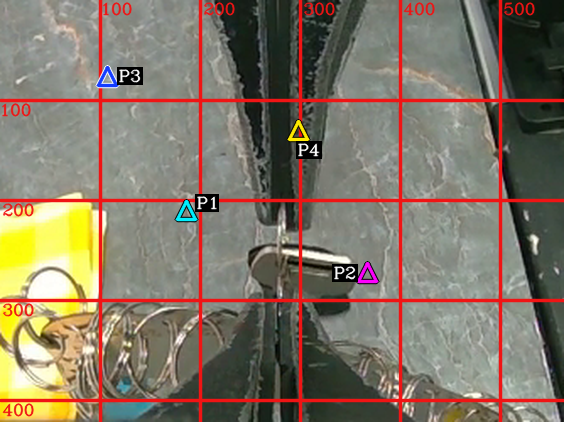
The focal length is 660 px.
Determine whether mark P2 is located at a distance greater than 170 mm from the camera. Yes
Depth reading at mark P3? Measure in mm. 477 mm
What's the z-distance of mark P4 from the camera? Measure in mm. 128 mm
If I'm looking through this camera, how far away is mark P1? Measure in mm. 391 mm
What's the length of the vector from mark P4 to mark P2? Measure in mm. 223 mm
